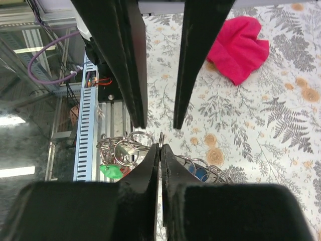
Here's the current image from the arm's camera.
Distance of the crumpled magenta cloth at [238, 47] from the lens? roughly 53.0 centimetres
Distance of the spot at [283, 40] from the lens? roughly 59.6 centimetres
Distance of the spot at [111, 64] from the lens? roughly 9.1 centimetres
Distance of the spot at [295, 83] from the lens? roughly 52.3 centimetres
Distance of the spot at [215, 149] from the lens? roughly 44.7 centimetres
